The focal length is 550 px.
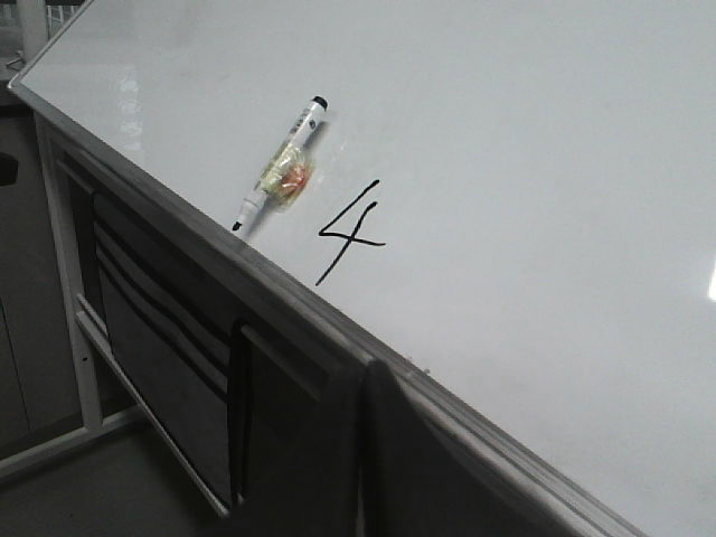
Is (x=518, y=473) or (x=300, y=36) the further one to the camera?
(x=300, y=36)

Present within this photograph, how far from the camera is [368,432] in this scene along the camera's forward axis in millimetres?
92

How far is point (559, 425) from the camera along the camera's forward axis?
0.278 metres

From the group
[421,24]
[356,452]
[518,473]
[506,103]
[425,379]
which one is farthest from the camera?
[421,24]

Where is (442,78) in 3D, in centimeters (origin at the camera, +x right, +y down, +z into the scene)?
(6.2, -13.7, 42.3)

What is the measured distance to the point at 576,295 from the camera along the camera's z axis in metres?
0.303

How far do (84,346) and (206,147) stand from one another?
83.1 cm

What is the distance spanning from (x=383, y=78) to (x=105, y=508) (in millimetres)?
1118

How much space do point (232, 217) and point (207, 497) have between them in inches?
18.87

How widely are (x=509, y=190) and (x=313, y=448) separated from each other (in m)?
0.297

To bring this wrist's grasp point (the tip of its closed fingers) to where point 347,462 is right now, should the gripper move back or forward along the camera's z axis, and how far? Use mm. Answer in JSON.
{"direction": "back", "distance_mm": 40}

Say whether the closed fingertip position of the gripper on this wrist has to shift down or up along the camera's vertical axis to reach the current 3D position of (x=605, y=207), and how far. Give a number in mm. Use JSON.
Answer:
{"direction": "up", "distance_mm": 60}

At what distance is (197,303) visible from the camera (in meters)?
0.592

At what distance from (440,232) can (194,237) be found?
0.232m

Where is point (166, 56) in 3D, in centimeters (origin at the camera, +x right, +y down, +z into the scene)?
(-23.1, -23.6, 65.0)

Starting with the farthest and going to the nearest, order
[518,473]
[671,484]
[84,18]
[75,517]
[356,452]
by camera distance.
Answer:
[75,517]
[84,18]
[518,473]
[671,484]
[356,452]

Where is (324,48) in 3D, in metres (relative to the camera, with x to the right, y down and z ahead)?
(-0.035, -0.194, 0.512)

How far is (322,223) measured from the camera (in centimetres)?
41.0

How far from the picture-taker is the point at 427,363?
12.61 inches

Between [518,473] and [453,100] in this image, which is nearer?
[518,473]

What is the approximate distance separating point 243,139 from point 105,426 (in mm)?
1041

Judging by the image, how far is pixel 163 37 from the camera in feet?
2.216

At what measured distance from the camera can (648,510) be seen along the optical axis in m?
0.246

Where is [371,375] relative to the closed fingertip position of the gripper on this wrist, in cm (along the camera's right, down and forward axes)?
(0.1, -0.9, -1.0)

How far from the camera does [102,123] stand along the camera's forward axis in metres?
0.646

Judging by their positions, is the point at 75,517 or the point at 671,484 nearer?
the point at 671,484

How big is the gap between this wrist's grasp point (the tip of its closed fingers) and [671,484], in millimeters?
203
